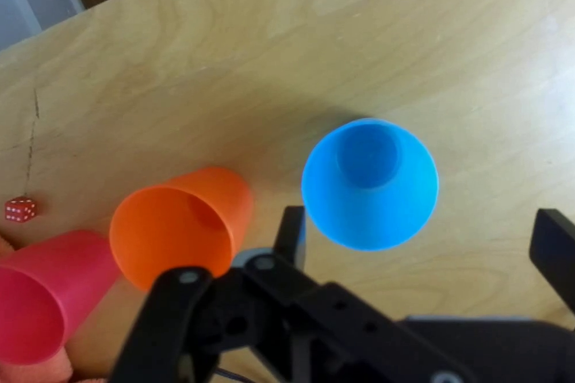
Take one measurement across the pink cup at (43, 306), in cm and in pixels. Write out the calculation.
Actual size ≈ 7.3 cm
Endpoints: (21, 249), (60, 349)
Apparent size = √((60 - 21)² + (349 - 249)²) = 107 px
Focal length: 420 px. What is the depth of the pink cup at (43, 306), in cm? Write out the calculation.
Distance from the camera = focal length · actual size / apparent size = 420 · 7.3 / 107 = 28.7 cm
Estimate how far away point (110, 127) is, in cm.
32.5
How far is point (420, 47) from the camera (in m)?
0.291
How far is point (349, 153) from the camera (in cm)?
31.8
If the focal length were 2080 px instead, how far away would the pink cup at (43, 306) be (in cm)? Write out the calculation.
Distance from the camera = focal length · actual size / apparent size = 2080 · 7.3 / 107 = 141.9 cm
